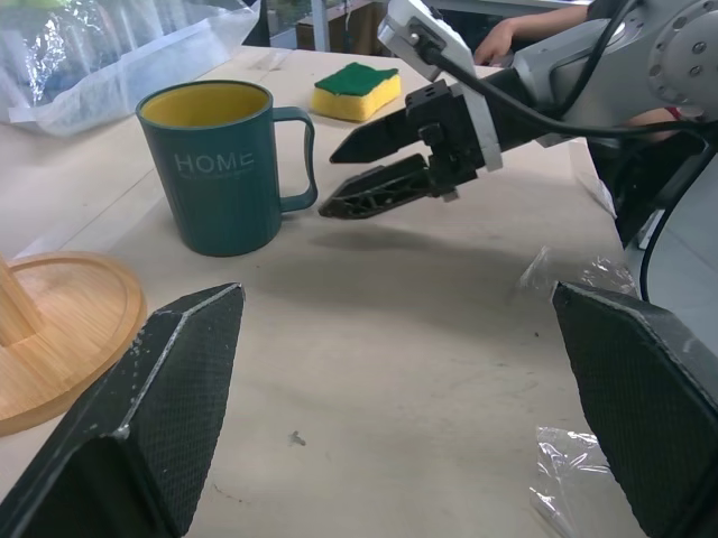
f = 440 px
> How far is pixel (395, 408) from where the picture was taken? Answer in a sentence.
Pixel (395, 408) sits 20.9 centimeters from the camera.
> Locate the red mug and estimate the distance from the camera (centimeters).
I can't answer that: there isn't a red mug in the photo.
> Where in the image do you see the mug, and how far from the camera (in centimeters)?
(223, 167), 25.6 centimeters
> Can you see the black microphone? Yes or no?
no
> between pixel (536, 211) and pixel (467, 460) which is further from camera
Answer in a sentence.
From the camera's viewpoint, the farther of pixel (536, 211) and pixel (467, 460) is pixel (536, 211).
